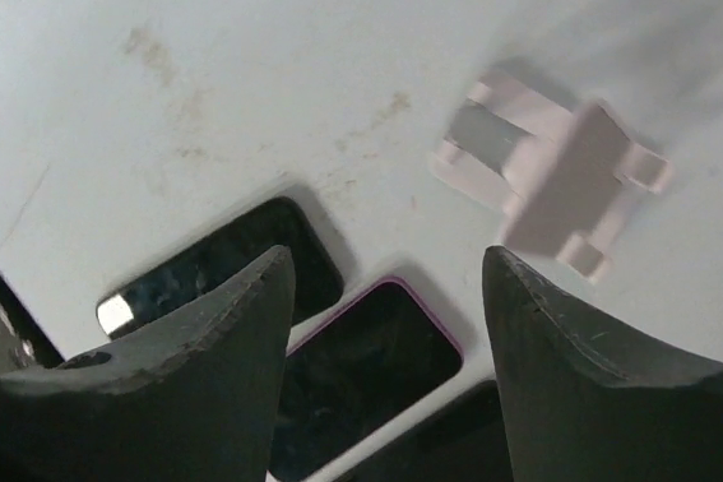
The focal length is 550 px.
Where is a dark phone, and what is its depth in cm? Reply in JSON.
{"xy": [374, 361], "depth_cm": 32.2}
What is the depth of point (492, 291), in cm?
13.1
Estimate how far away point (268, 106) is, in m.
0.31
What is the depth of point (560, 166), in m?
0.20
